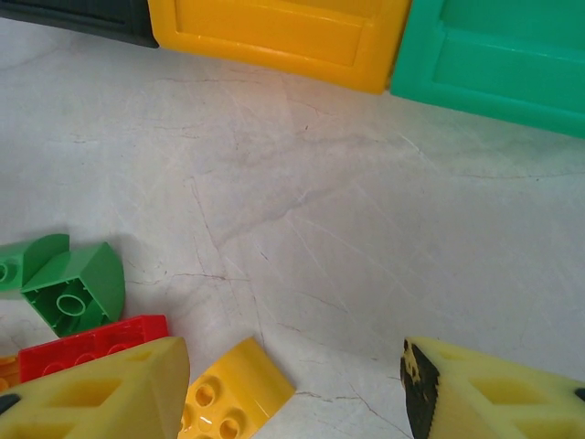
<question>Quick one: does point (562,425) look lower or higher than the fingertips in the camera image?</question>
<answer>lower</answer>
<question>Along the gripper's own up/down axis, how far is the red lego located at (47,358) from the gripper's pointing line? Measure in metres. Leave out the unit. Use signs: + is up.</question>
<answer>-0.055</answer>
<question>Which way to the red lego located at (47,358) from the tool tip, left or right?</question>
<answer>left</answer>
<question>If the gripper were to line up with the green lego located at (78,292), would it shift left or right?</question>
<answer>left</answer>
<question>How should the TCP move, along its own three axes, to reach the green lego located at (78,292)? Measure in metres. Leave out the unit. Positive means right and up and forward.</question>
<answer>[-0.101, -0.032, 0.068]</answer>
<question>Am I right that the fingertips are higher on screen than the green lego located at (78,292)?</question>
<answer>no</answer>
